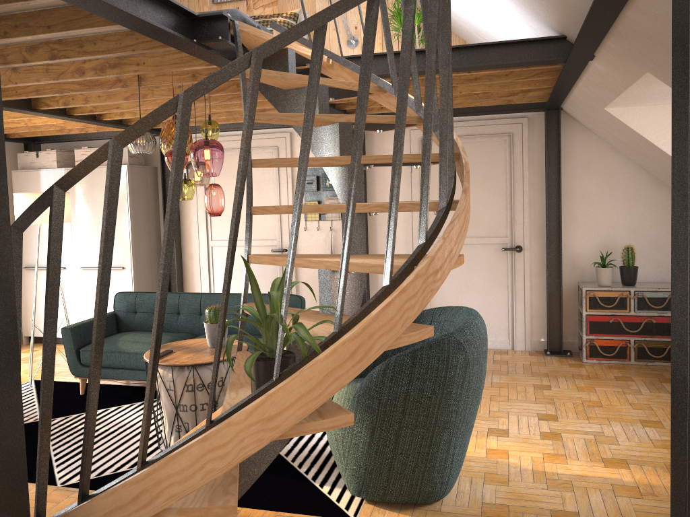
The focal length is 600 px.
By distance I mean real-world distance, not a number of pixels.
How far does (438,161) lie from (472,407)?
1.25m

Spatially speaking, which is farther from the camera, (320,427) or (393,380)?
(393,380)

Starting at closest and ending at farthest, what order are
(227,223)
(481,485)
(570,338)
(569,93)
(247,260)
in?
(247,260) < (481,485) < (569,93) < (570,338) < (227,223)

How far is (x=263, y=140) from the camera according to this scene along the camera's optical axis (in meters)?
6.52

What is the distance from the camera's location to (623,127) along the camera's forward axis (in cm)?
460

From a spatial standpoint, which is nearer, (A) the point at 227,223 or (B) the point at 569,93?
(B) the point at 569,93

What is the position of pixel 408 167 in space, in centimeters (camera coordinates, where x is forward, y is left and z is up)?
(613, -65, 67)

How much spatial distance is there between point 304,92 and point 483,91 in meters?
1.91

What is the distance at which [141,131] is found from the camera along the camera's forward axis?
1.82m

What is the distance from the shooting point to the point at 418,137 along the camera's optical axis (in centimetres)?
608

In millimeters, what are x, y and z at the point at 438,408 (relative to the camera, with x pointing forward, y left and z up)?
(2880, -454, -849)

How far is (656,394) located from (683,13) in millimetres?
4162

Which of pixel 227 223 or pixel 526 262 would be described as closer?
pixel 526 262

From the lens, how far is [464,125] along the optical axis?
19.5 ft

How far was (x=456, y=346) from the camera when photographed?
290 centimetres

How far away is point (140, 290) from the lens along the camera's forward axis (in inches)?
259

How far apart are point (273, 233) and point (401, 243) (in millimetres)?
1429

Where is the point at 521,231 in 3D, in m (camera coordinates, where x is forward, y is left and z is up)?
(5.88, -1.74, 0.02)

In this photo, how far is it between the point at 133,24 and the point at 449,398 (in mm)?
2211

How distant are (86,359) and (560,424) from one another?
3.70 meters

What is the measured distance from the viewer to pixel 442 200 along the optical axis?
8.02 ft

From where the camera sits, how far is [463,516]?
295 cm

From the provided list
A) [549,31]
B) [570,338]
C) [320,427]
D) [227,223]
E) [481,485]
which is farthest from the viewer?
[227,223]
